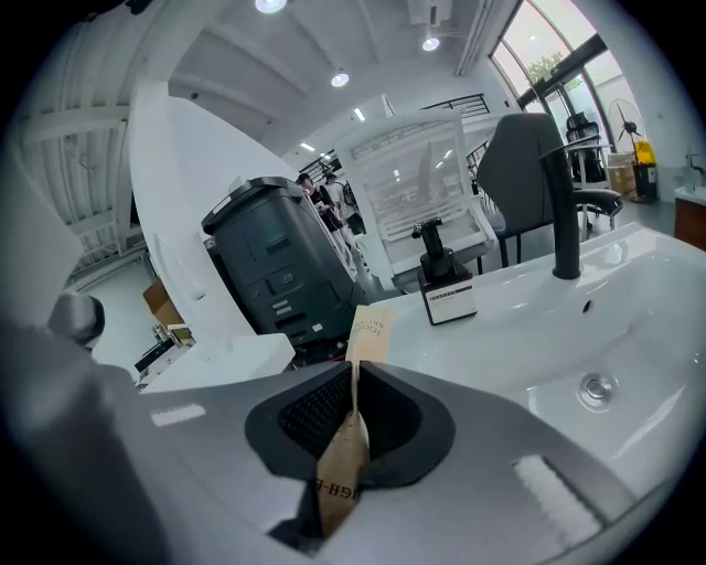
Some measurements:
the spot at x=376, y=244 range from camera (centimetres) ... 59.4
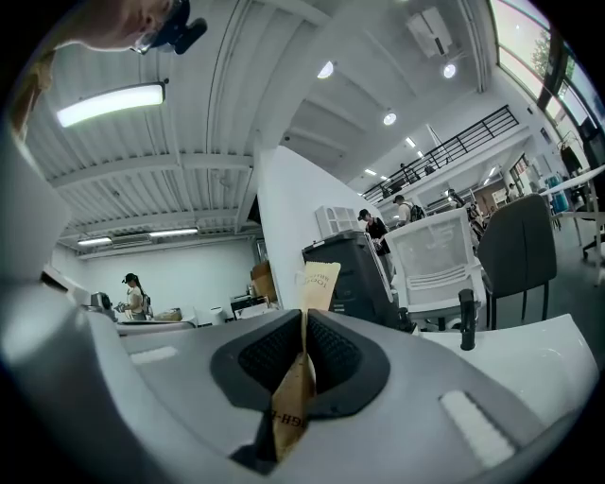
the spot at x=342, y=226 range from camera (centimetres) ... 276.3
